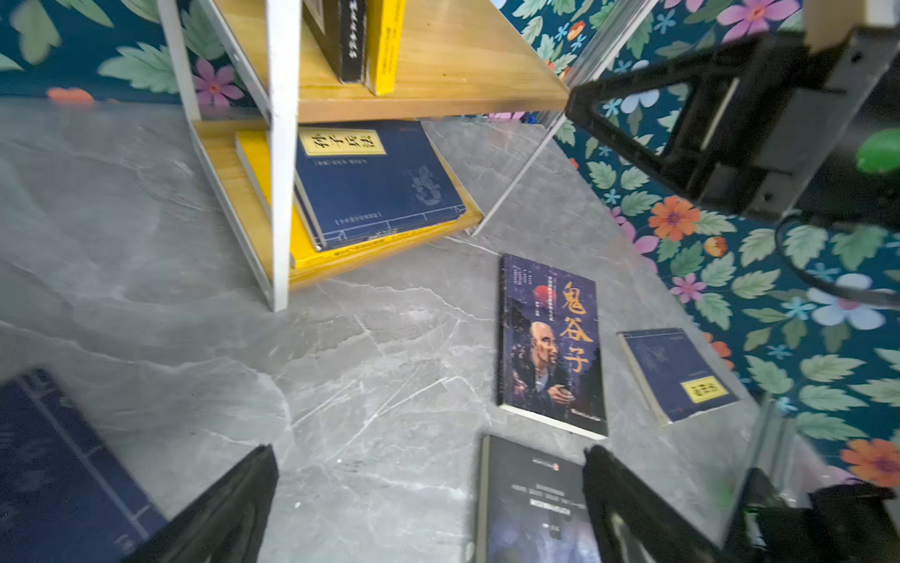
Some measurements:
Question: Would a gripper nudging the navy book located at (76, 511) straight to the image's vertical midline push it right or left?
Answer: right

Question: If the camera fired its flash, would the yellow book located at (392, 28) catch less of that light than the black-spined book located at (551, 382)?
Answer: no

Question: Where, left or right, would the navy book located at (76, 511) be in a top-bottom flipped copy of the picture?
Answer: left

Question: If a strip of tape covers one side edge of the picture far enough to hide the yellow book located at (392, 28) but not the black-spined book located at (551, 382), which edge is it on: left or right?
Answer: left

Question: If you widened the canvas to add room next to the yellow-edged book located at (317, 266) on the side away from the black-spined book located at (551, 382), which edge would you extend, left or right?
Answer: left

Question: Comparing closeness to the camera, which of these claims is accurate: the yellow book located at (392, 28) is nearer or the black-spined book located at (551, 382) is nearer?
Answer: the yellow book is nearer

